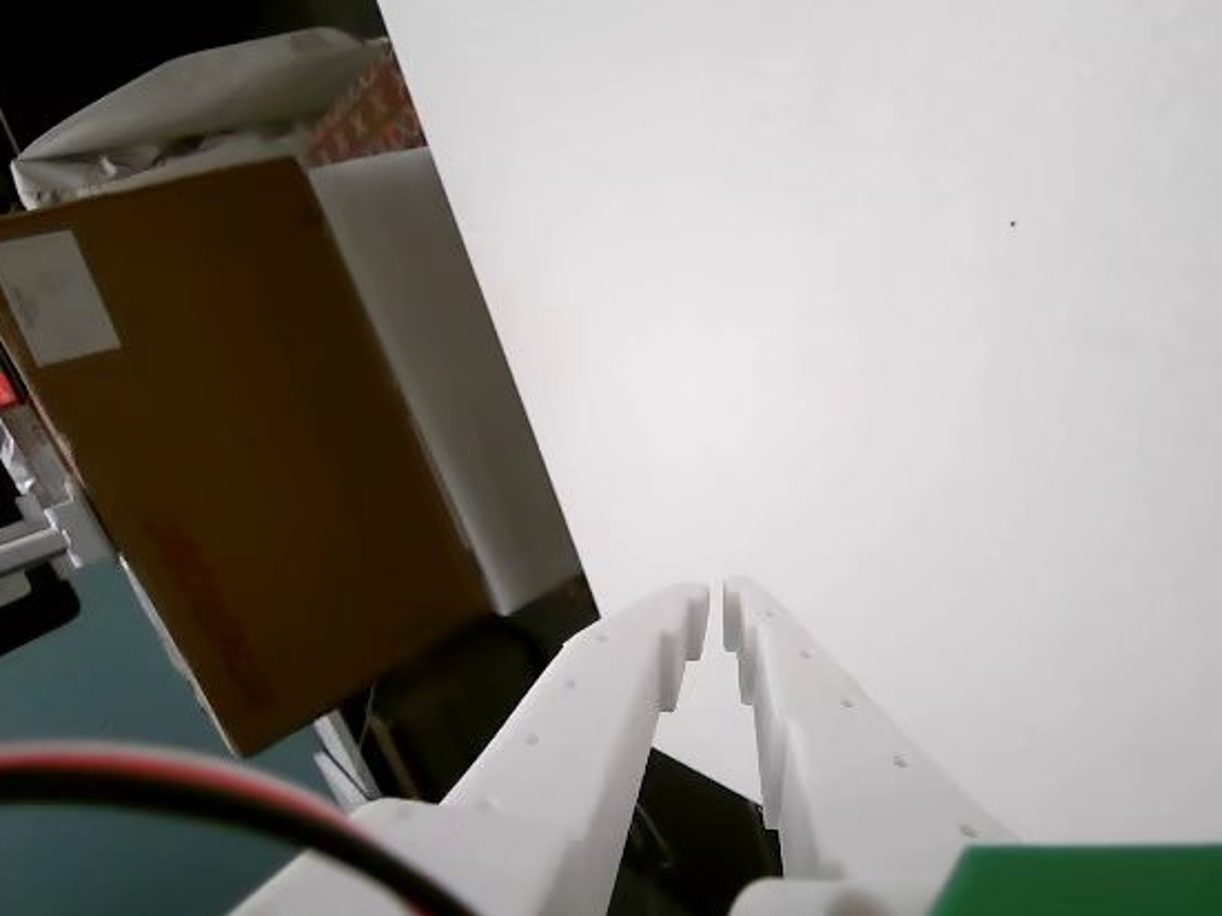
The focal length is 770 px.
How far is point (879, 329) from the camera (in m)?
0.241
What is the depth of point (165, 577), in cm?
61.5
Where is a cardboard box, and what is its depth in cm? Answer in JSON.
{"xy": [180, 320], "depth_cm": 60.0}
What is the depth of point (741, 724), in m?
0.406
